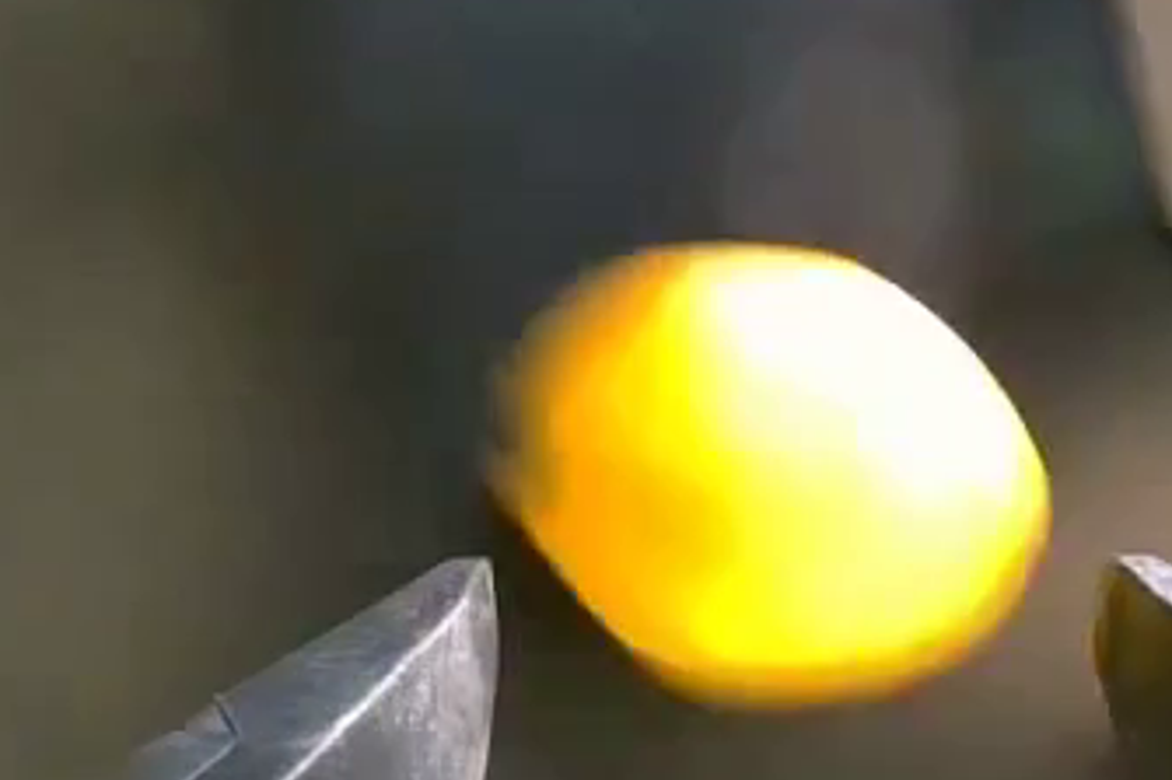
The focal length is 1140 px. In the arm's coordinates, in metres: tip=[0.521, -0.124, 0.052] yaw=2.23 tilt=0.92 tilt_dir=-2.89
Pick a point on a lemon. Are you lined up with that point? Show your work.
Lemon: pixel (764, 473)
Where the gripper would land if it went straight down: (798, 617)
Gap right in the picture ~ -0.007 m
Gap up in the picture ~ 0.013 m
Picture right, in the arm's axes = (cos(yaw), sin(yaw)) = (cos(2.23), sin(2.23)) = (-0.612, 0.790)
Picture up, in the arm's axes = (-sin(yaw), cos(yaw)) = (-0.790, -0.612)
Move = gap right * picture right + gap up * picture up = -0.007 * (-0.612, 0.790) + 0.013 * (-0.790, -0.612) = (-0.006, -0.013) m
Goal = tip + move = (0.521, -0.124) + (-0.006, -0.013) = (0.515, -0.137) m
Length of the move = sqrt((-0.006)**2 + (-0.013)**2) = 0.014 m
Lined up (within 0.02 m)? 0.014 < 0.02, so yes
